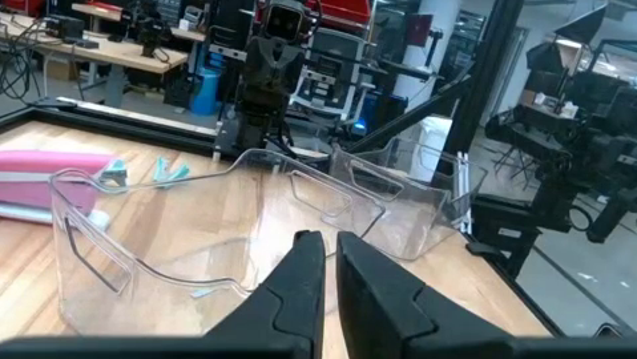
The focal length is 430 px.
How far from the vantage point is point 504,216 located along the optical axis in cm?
84.1

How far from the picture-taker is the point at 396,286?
76mm

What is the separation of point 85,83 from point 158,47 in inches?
50.32

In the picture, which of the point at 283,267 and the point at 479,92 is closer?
the point at 283,267

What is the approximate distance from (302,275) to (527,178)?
3.466 ft

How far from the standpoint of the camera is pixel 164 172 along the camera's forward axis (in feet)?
1.923

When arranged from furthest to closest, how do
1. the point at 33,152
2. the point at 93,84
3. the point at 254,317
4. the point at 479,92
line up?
1. the point at 93,84
2. the point at 479,92
3. the point at 33,152
4. the point at 254,317

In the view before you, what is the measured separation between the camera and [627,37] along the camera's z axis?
15.468 feet

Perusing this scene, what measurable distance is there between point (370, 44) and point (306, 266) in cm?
380.6

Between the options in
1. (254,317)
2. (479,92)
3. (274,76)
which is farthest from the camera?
(479,92)

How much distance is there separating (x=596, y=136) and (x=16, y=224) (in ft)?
2.915

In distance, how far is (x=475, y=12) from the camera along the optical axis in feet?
14.000

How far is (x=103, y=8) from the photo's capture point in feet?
12.278

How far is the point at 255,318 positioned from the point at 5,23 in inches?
96.18

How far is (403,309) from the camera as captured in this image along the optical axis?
68 millimetres

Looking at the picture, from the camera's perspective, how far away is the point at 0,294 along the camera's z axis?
1.037 feet

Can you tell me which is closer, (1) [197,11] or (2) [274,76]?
(2) [274,76]

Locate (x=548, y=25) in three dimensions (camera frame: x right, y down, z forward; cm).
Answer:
(253.7, -169.8, 488.0)

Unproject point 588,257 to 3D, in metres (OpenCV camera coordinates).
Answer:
(2.059, 0.596, 3.390)

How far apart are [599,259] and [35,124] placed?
382.8 centimetres

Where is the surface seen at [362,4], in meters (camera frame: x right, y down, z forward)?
(0.428, -1.728, 4.280)

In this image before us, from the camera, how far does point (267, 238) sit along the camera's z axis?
20.44 inches
